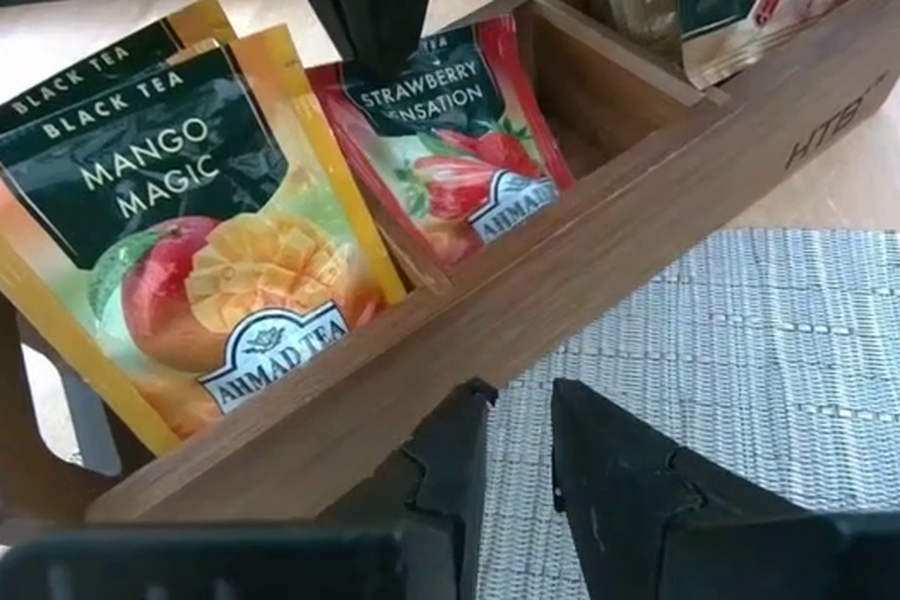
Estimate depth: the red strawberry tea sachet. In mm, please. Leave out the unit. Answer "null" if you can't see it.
144

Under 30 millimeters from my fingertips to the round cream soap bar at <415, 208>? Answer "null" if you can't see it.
null

